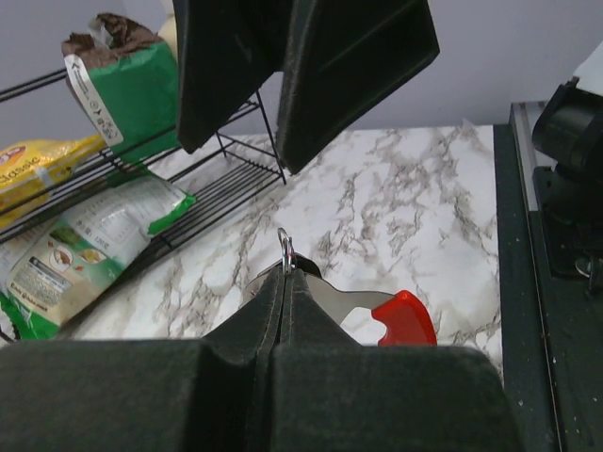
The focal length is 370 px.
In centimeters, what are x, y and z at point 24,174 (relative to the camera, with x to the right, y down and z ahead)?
(-30.2, -6.0, 39.4)

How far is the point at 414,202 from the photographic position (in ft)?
1.686

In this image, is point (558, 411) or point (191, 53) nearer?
point (191, 53)

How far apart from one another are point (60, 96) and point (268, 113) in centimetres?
38.6

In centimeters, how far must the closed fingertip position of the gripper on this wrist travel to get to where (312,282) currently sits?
1.0

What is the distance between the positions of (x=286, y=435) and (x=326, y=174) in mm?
600

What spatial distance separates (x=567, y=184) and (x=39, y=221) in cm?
59.5

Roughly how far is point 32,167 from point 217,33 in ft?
1.188

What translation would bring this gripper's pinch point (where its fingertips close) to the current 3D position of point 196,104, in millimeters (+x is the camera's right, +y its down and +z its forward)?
(-52, -87, 49)

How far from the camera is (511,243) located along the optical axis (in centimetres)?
42.5

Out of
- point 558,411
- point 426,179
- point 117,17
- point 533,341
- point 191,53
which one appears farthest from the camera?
point 426,179

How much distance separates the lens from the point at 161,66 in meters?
0.439

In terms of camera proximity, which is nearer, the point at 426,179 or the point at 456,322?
the point at 456,322

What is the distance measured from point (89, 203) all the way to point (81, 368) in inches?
19.90

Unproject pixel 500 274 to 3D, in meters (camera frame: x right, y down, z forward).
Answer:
(0.213, 0.048, 0.396)

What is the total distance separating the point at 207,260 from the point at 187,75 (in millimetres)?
350

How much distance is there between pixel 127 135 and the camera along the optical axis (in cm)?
43.7

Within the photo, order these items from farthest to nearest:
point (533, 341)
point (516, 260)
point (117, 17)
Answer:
1. point (117, 17)
2. point (516, 260)
3. point (533, 341)

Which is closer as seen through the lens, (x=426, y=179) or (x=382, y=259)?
(x=382, y=259)

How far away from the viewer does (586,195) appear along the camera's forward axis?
379 mm

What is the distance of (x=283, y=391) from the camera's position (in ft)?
0.103

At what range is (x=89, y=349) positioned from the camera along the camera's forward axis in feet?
0.111

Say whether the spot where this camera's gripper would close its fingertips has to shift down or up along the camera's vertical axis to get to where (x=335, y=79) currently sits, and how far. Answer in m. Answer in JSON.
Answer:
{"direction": "up", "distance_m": 0.075}

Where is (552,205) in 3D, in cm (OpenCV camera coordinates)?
(29.1, -2.9, 42.7)

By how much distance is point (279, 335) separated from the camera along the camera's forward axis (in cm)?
8.3

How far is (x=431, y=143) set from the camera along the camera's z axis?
0.623m

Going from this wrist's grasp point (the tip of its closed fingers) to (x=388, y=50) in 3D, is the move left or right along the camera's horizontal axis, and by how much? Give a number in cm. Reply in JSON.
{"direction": "right", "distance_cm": 4.1}
